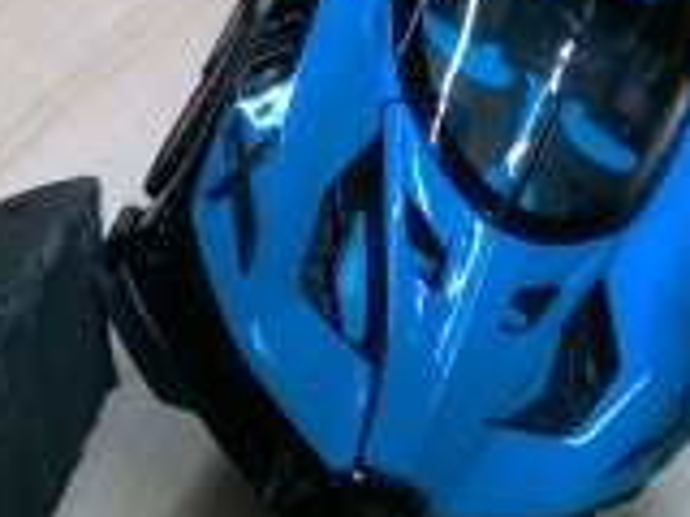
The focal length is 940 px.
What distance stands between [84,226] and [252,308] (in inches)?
0.72

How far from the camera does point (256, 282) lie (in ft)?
0.276

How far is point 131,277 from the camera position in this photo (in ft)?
0.286

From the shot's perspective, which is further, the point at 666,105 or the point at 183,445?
the point at 183,445

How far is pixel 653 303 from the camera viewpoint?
0.095 m

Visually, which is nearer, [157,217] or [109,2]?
[157,217]

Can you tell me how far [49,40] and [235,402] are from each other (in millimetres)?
100

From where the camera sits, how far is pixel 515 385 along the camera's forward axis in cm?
8.9

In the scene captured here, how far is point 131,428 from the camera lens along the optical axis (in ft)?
0.416

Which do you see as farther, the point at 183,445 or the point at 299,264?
the point at 183,445

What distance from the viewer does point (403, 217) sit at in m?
0.086

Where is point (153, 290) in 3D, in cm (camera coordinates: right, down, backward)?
(-1.8, 0.3, -8.6)

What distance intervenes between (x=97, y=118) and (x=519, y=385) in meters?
0.092

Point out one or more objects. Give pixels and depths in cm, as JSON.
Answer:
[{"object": "car", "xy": [502, 92], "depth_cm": 9.0}]

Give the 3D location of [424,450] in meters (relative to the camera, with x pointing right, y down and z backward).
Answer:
(0.007, 0.017, -0.085)

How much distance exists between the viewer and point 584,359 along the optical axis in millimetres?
92

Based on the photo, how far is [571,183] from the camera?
0.092 meters

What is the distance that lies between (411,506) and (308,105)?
37 millimetres
